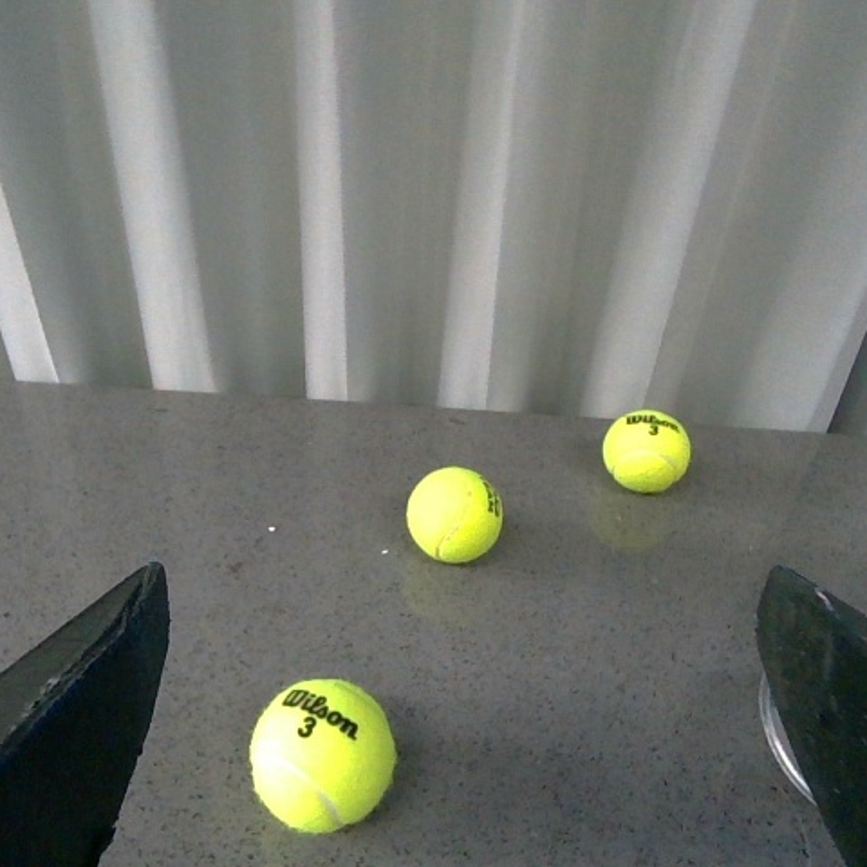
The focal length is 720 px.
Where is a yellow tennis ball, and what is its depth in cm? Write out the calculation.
Position in the image: (322, 739)
Endpoints: (322, 680), (322, 831)
Size in pixels = 831 - 680 = 151 px
Physical size ≈ 6.6 cm
Distance from the camera = focal length × physical size / size in pixels = 720 × 6.6 / 151 = 31.5 cm
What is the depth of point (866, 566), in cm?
53.9
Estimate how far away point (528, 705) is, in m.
0.414
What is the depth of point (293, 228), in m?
0.643
